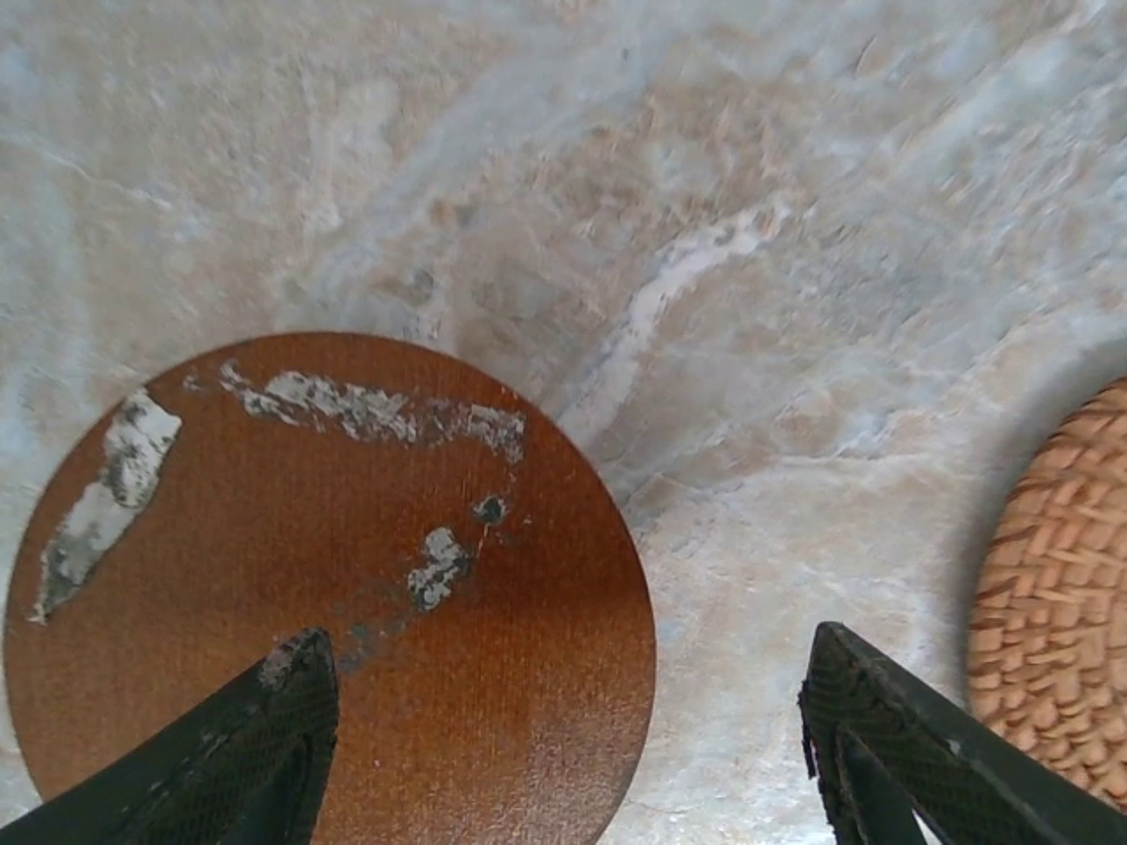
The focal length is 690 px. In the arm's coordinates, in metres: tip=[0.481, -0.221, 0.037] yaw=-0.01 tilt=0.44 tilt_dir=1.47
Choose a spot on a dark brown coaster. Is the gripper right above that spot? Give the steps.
Dark brown coaster: at (335, 599)
Spot straight below the gripper: (565, 619)
Error right in the picture ≈ -0.038 m
Error up in the picture ≈ 0.005 m
Picture right, in the arm's axes = (cos(yaw), sin(yaw)) = (cos(-0.01), sin(-0.01)) = (1.000, -0.010)
Picture up, in the arm's axes = (-sin(yaw), cos(yaw)) = (0.010, 1.000)
Move = error right × picture right + error up × picture up = -0.038 × (1.000, -0.010) + 0.005 × (0.010, 1.000) = (-0.038, 0.005) m
New position = tip + move = (0.481, -0.221) + (-0.038, 0.005) = (0.443, -0.216) m
Length of the move = √((-0.038)² + 0.005²) = 0.038 m
Lined up (within 0.02 m)? 0.038 ≥ 0.02, so no
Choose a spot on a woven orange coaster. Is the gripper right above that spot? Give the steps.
Woven orange coaster: at (1066, 588)
Spot straight below the gripper: (565, 619)
Error right in the picture ≈ 0.088 m
Error up in the picture ≈ 0.003 m
Picture right, in the arm's axes = (cos(yaw), sin(yaw)) = (cos(-0.01), sin(-0.01)) = (1.000, -0.010)
Picture up, in the arm's axes = (-sin(yaw), cos(yaw)) = (0.010, 1.000)
Move = error right × picture right + error up × picture up = 0.088 × (1.000, -0.010) + 0.003 × (0.010, 1.000) = (0.088, 0.002) m
New position = tip + move = (0.481, -0.221) + (0.088, 0.002) = (0.569, -0.219) m
Length of the move = √(0.088² + 0.002²) = 0.088 m
Lined up (within 0.02 m)? 0.088 ≥ 0.02, so no
